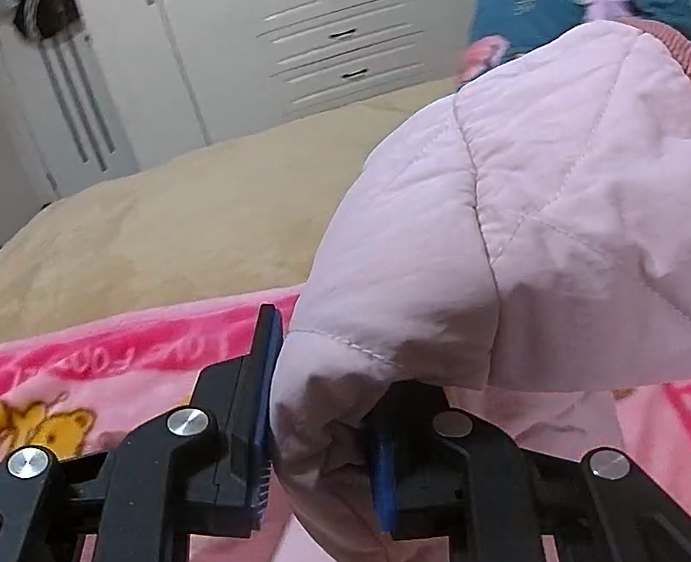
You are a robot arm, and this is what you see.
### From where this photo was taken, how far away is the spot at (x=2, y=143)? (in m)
About 2.753 meters.

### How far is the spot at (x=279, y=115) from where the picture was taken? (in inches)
About 98.1 inches.

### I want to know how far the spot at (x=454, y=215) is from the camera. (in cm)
About 9.6 centimeters.

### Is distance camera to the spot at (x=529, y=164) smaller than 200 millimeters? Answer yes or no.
Yes.

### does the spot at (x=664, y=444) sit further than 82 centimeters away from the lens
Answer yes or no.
No.

